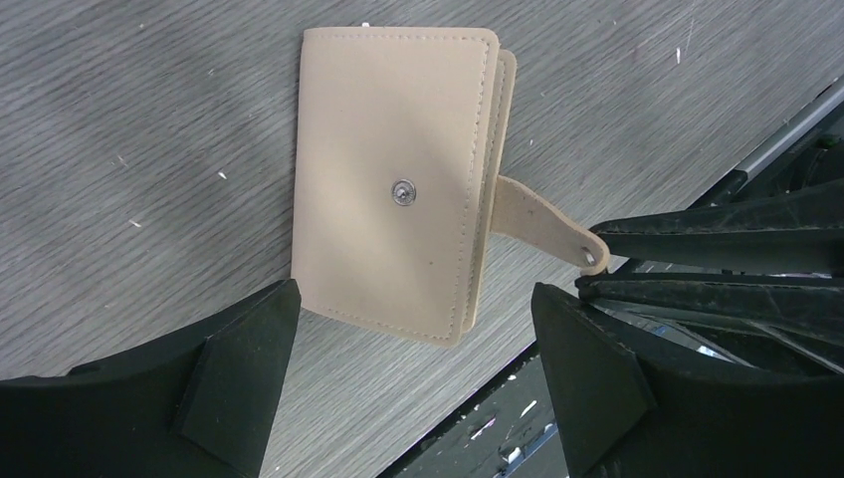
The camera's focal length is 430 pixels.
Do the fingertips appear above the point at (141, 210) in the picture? No.
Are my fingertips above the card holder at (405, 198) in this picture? No.
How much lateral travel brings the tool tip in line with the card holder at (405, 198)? 0.2cm left.
